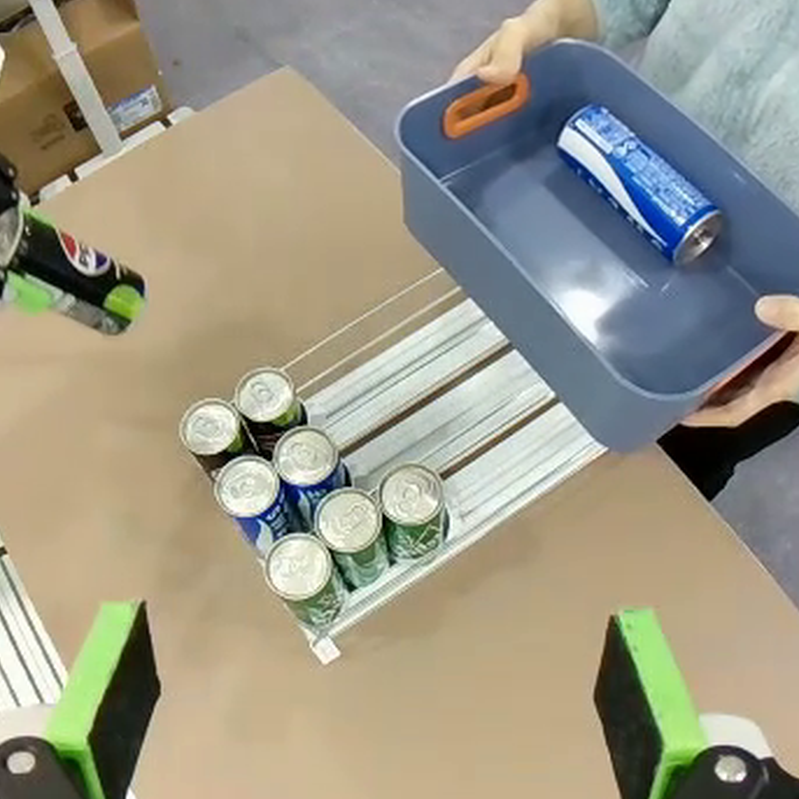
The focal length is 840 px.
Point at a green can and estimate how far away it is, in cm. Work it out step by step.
Position in the image: (303, 581)
Endpoints: (284, 599), (329, 559)
Span in the image = √((329 − 284)² + (599 − 559)²) = 60 px
True span ≈ 4.6 cm
Distance = focal length × true span / span in the image = 840 × 4.6 / 60 = 64.4 cm
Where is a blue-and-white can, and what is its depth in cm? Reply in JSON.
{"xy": [604, 150], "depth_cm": 60.2}
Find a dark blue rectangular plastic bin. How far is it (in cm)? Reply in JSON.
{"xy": [634, 336], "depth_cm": 58.9}
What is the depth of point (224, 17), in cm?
245.5
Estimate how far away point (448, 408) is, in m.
0.822
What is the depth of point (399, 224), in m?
0.935
